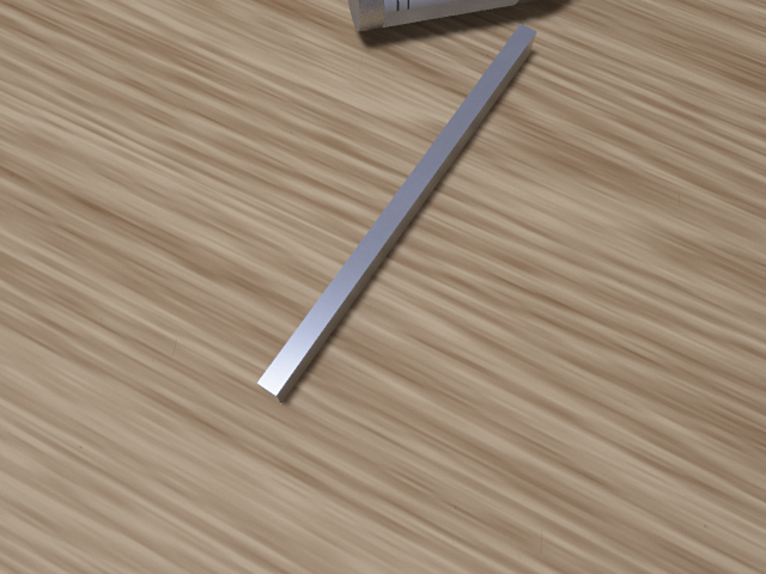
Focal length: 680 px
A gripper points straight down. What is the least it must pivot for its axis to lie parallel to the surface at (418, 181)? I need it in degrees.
89°
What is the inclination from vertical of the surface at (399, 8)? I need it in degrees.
4°
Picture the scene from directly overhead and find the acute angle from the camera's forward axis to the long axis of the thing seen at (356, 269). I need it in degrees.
31°
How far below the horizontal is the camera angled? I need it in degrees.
69°
